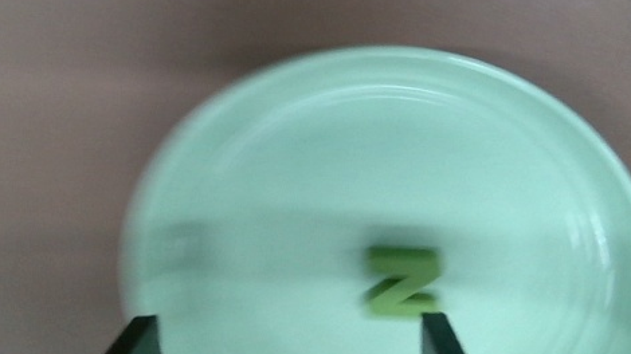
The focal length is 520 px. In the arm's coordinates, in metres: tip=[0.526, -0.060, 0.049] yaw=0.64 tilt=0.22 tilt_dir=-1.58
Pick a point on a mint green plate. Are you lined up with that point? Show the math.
Mint green plate: pixel (334, 154)
Spot straight below the gripper: (313, 246)
Offset right in the picture: about 0.010 m
Offset up in the picture: about 0.040 m
Picture right, in the arm's axes = (cos(yaw), sin(yaw)) = (cos(0.64), sin(0.64)) = (0.802, 0.597)
Picture up, in the arm's axes = (-sin(yaw), cos(yaw)) = (-0.597, 0.802)
Move = offset right * picture right + offset up * picture up = 0.010 * (0.802, 0.597) + 0.040 * (-0.597, 0.802) = (-0.016, 0.038) m
Target = tip + move = (0.526, -0.060) + (-0.016, 0.038) = (0.510, -0.022) m
Distance to move = sqrt((-0.016)^2 + 0.038^2) = 0.041 m
Lined up (within 0.02 m)? 0.041 >= 0.02, so no
